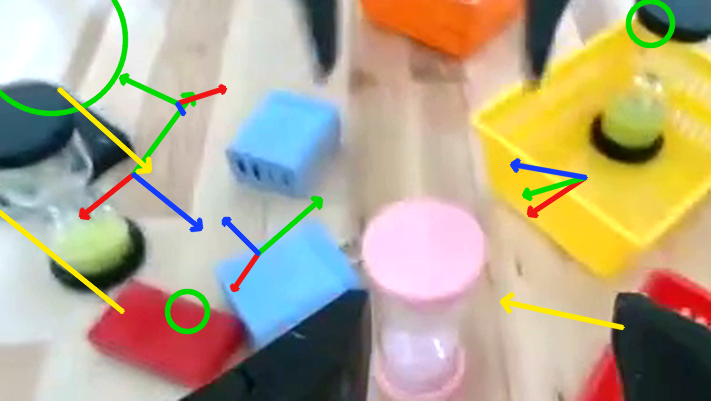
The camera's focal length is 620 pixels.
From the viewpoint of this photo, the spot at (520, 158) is 30.2 centimetres away.
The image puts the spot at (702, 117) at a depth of 35.0 centimetres.
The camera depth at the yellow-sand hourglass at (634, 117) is 35.2 centimetres.
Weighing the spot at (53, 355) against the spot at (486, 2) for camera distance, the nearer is the spot at (53, 355).
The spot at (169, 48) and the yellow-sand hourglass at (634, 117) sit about 32.2 centimetres from each other.
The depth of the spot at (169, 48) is 46.0 centimetres.
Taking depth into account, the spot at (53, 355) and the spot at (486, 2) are 32.3 centimetres apart.
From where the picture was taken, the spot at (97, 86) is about 43.4 centimetres away.
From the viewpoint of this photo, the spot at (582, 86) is 36.6 centimetres away.
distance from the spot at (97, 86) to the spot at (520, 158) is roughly 29.0 centimetres
